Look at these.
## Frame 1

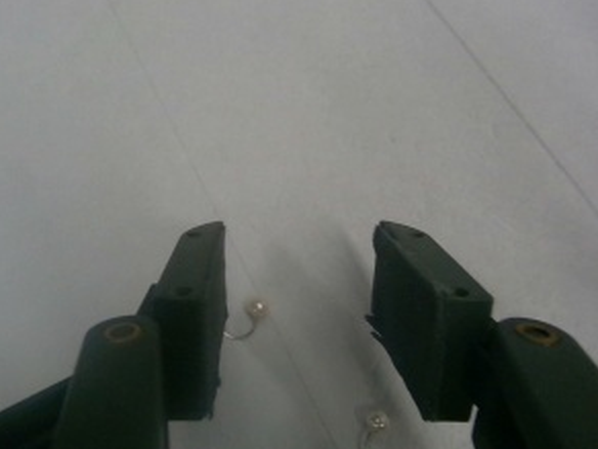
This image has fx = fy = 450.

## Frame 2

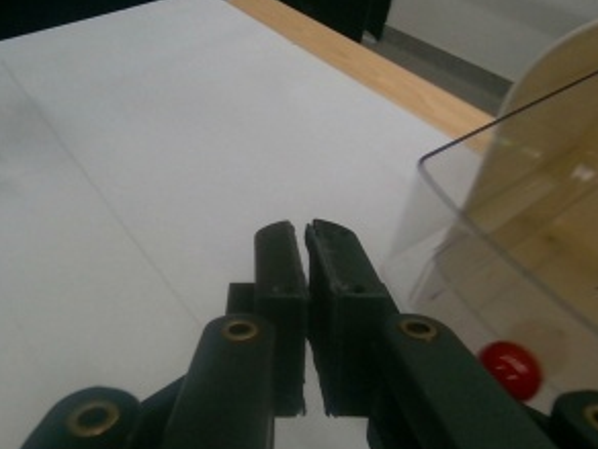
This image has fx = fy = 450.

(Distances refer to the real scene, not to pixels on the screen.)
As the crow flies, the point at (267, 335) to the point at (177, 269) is 25 cm.
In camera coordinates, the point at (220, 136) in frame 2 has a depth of 41 cm.
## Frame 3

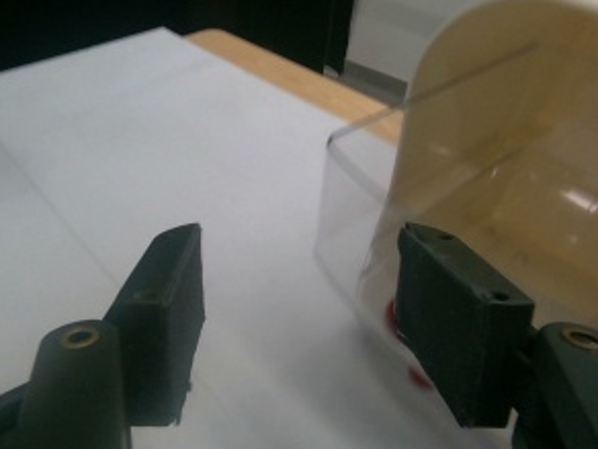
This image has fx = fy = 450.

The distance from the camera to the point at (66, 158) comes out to 41 cm.
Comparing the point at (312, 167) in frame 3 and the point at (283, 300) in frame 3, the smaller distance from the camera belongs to the point at (283, 300) in frame 3.
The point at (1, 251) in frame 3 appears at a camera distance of 32 cm.
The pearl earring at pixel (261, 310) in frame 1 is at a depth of 12 cm.
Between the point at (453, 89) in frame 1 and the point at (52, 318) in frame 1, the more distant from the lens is the point at (453, 89) in frame 1.
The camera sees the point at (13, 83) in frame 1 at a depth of 14 cm.
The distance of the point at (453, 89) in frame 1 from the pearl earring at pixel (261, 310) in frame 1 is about 9 cm.
